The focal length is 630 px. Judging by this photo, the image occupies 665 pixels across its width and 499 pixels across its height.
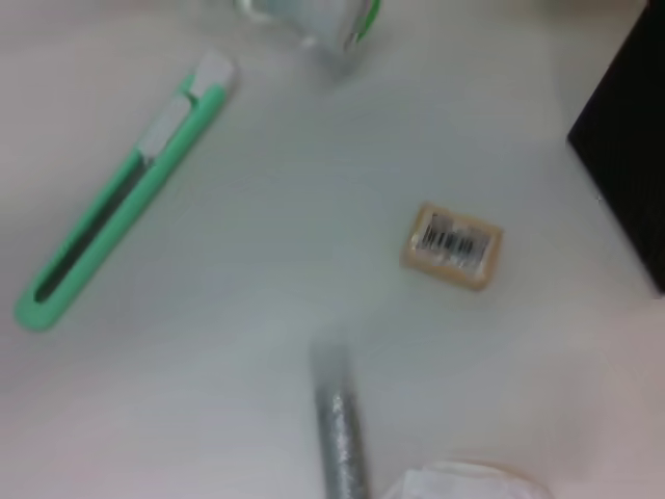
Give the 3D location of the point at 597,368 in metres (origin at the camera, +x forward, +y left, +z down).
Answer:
(0.224, -0.091, 0.041)

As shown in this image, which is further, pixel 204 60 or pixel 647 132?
pixel 204 60

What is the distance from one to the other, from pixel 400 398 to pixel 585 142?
118mm

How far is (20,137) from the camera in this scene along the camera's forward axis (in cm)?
26.0

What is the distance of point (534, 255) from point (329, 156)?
8.8cm

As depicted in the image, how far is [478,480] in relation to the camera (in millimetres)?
213

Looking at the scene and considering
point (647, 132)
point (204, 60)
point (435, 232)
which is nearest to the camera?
point (647, 132)

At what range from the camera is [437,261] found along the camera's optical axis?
8.91 inches

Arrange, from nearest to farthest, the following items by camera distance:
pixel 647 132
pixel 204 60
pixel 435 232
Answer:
pixel 647 132 < pixel 435 232 < pixel 204 60

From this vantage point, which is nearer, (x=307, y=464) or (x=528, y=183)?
(x=307, y=464)

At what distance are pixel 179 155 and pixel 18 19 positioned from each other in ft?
0.338

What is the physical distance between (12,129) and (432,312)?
18.6cm

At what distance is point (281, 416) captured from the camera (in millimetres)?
222

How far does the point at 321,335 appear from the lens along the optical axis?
23.1 cm

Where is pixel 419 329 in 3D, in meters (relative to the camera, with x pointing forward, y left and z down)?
(0.230, -0.029, 0.029)

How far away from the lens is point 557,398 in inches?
8.70

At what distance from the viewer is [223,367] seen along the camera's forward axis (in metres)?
0.228

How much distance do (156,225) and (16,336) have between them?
2.55 inches

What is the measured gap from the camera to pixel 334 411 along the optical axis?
0.727ft

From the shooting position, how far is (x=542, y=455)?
0.706 ft

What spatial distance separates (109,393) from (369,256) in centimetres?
10.7

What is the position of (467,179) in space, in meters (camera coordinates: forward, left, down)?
(0.248, -0.050, -0.028)
